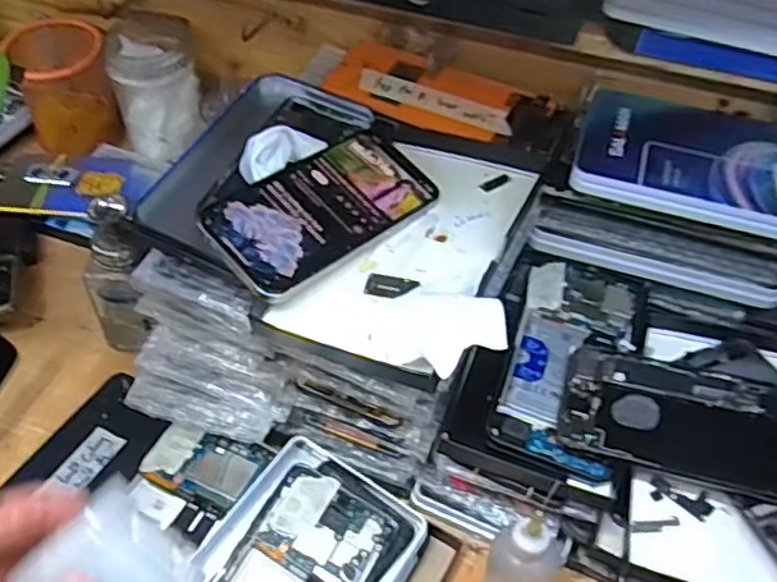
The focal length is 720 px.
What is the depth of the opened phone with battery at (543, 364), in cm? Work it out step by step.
Opposite edges: (590, 267), (546, 461)
Physical size ≈ 12.7 cm
Size in pixels = √((590 − 546)² + (461 − 267)²) = 199 px
Depth = focal length × physical size / size in pixels = 720 × 12.7 / 199 = 45.9 cm
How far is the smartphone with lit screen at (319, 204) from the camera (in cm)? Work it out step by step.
Opposite edges: (229, 257), (403, 155)
Physical size ≈ 12.3 cm
Size in pixels = √((403 − 229)² + (257 − 155)²) = 202 px
Depth = focal length × physical size / size in pixels = 720 × 12.3 / 202 = 43.8 cm
